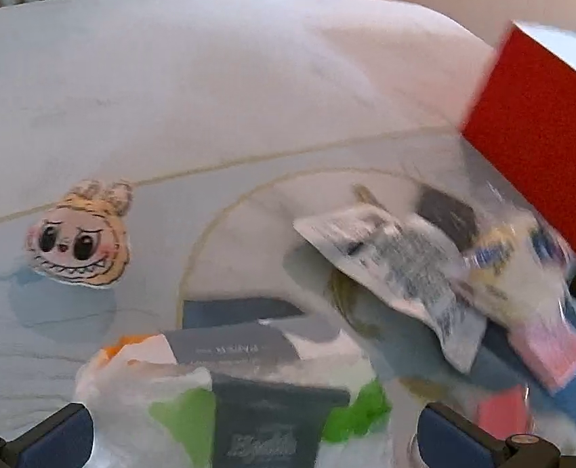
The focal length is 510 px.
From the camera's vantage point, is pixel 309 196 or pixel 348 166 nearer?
pixel 309 196

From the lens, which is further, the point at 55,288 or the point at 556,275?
the point at 556,275

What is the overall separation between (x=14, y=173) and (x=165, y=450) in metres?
0.20

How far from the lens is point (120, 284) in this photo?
0.744 feet

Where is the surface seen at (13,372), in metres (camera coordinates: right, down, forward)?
(-0.113, 0.055, 0.182)

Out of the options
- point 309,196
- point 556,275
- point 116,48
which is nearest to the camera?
point 556,275

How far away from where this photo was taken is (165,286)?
0.762ft

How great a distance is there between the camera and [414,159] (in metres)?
0.36

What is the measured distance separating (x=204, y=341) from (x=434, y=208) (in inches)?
8.28

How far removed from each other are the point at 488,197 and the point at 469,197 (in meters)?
0.02

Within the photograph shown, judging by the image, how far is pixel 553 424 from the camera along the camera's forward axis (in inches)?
8.91

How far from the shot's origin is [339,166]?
0.33 meters

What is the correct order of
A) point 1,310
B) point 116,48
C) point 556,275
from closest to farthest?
point 1,310, point 556,275, point 116,48

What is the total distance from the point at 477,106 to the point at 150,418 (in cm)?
35.4

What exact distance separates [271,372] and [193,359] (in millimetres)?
25

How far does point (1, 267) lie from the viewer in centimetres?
21.5

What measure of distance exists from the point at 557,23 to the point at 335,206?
2.11m

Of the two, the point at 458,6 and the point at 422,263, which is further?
the point at 458,6

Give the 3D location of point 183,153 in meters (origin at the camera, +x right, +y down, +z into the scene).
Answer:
(-0.063, -0.050, 0.303)

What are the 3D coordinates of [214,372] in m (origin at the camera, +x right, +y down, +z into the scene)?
(-0.023, 0.043, 0.151)

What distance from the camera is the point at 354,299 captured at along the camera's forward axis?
25.4cm

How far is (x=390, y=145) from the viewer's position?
0.37 metres

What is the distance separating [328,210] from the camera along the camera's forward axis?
29.6 cm
